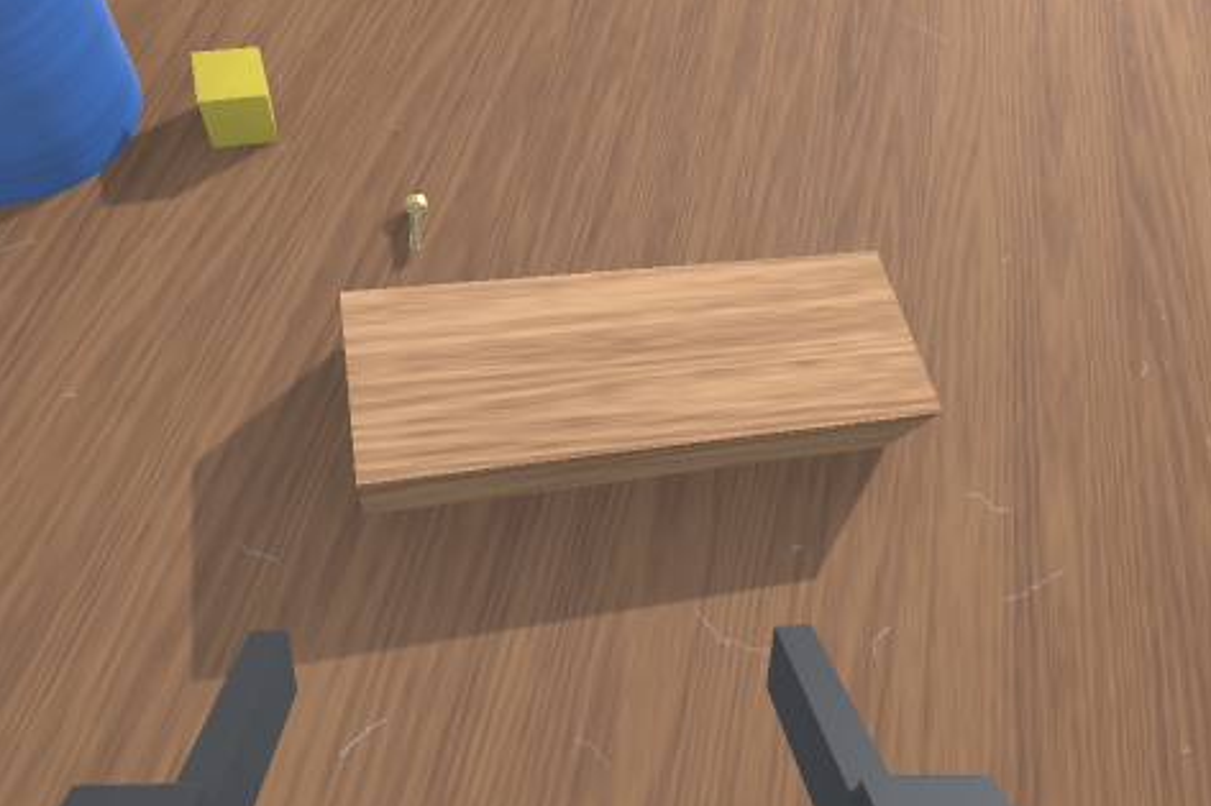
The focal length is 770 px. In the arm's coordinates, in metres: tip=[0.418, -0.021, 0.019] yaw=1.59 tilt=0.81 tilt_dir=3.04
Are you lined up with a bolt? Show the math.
Bolt: pixel (416, 218)
Going straight down, the gripper lands at: (483, 687)
Offset right in the picture ≈ -0.027 m
Offset up in the picture ≈ 0.153 m
Picture right, in the arm's axes = (cos(yaw), sin(yaw)) = (cos(1.59), sin(1.59)) = (-0.019, 1.000)
Picture up, in the arm's axes = (-sin(yaw), cos(yaw)) = (-1.000, -0.019)
Move = offset right × picture right + offset up × picture up = -0.027 × (-0.019, 1.000) + 0.153 × (-1.000, -0.019) = (-0.152, -0.030) m
Goal = tip + move = (0.418, -0.021) + (-0.152, -0.030) = (0.266, -0.051) m
Distance to move = √((-0.152)² + (-0.030)²) = 0.155 m
Lined up (within 0.02 m)? 0.155 ≥ 0.02, so no
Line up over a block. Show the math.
Block: pixel (623, 377)
Going straight down, the gripper lands at: (483, 687)
Offset right in the picture ≈ 0.037 m
Offset up in the picture ≈ 0.083 m
Picture right, in the arm's axes = (cos(yaw), sin(yaw)) = (cos(1.59), sin(1.59)) = (-0.019, 1.000)
Picture up, in the arm's axes = (-sin(yaw), cos(yaw)) = (-1.000, -0.019)
Move = offset right × picture right + offset up × picture up = 0.037 × (-0.019, 1.000) + 0.083 × (-1.000, -0.019) = (-0.084, 0.035) m
Goal = tip + move = (0.418, -0.021) + (-0.084, 0.035) = (0.334, 0.014) m
Distance to move = √((-0.084)² + 0.035²) = 0.091 m
Lined up before moving (within 0.02 m)? 0.091 ≥ 0.02, so no
